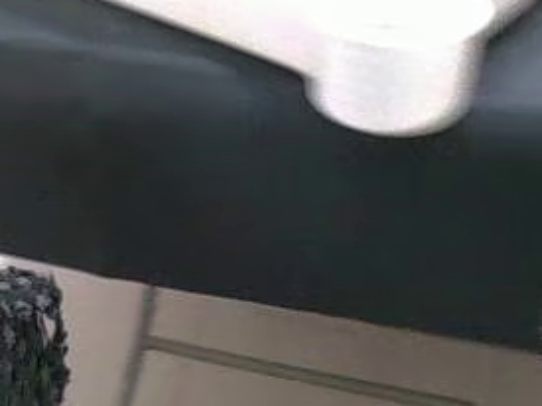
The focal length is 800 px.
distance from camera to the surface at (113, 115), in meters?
~0.308 meters
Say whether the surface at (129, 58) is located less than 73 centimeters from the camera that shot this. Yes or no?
Yes
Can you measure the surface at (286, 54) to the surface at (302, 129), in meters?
~0.029 meters
